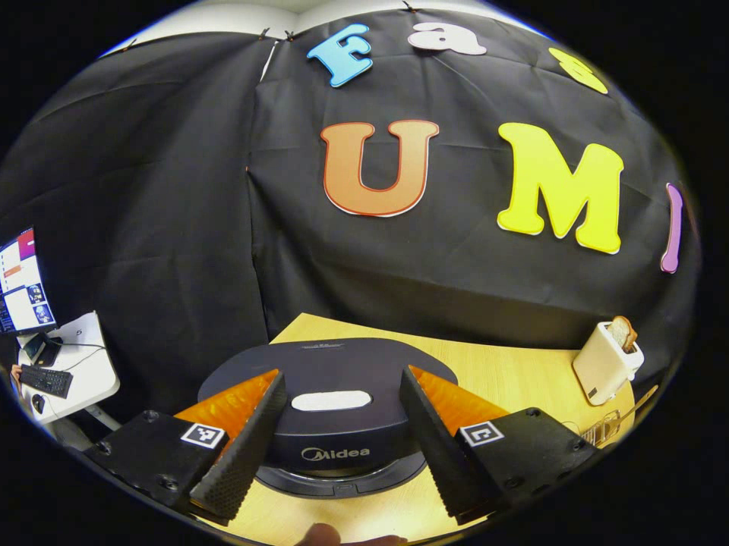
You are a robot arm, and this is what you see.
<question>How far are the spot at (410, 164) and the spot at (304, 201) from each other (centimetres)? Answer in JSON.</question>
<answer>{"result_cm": 30.9}</answer>
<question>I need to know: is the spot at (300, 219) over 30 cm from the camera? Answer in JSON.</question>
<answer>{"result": true}</answer>
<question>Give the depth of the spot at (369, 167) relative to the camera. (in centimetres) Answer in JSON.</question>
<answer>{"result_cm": 54.8}</answer>
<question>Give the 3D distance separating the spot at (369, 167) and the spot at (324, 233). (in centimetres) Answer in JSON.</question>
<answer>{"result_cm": 22.8}</answer>
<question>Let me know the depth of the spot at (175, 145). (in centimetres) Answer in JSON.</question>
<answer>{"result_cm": 46.7}</answer>
